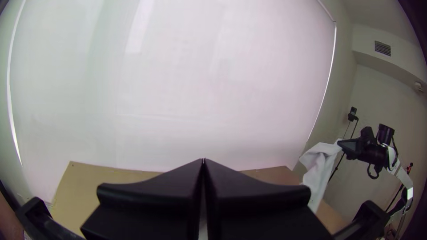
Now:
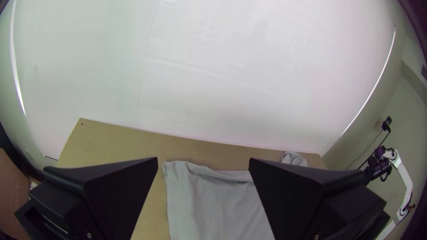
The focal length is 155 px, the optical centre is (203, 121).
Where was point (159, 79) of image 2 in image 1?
[127, 127]
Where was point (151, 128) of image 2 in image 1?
[126, 167]
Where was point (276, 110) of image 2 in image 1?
[224, 136]
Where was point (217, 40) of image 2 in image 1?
[162, 93]
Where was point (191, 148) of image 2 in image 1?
hidden
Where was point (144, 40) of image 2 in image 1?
[113, 99]
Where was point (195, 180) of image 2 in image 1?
hidden
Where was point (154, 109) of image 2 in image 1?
[126, 151]
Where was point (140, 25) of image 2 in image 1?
[109, 89]
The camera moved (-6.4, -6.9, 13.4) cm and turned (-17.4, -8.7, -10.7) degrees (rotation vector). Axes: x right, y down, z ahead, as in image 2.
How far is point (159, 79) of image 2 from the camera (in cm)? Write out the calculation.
Same point in image 1: (127, 127)
Lens distortion: too large to triangulate
Depth by eye ~ 37.4 cm
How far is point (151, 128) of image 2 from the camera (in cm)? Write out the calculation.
Same point in image 1: (126, 167)
Lens distortion: too large to triangulate
Depth by eye ~ 47.8 cm
